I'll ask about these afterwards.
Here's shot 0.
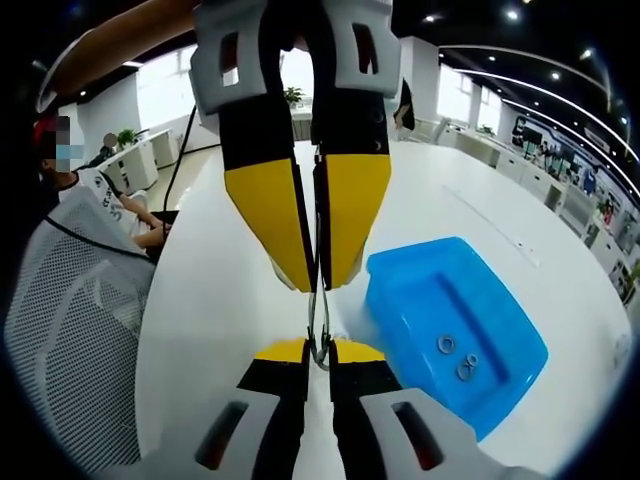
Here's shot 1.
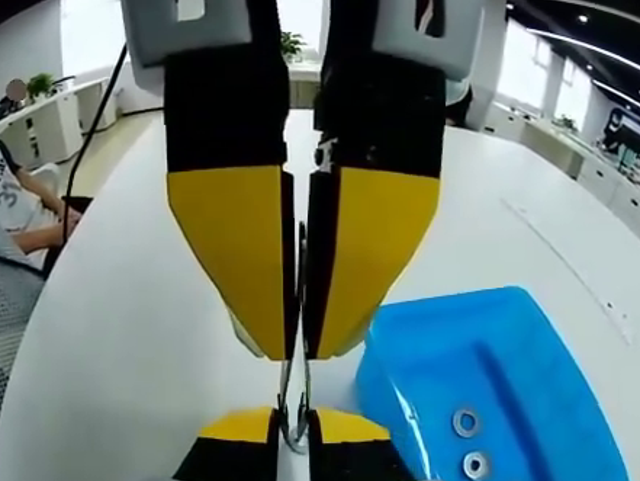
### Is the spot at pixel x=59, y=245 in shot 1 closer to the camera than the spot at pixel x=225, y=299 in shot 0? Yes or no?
no

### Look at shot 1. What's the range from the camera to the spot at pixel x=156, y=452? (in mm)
111 millimeters

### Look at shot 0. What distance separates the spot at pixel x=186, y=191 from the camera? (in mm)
2117 millimeters

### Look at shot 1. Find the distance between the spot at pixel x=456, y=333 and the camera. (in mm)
169 millimeters

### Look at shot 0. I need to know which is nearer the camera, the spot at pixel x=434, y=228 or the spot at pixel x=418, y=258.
the spot at pixel x=418, y=258

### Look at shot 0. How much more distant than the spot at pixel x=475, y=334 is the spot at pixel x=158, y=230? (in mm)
444 millimeters

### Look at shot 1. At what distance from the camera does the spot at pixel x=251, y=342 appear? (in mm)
68 millimeters

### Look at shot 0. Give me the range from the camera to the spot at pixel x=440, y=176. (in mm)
489 millimeters

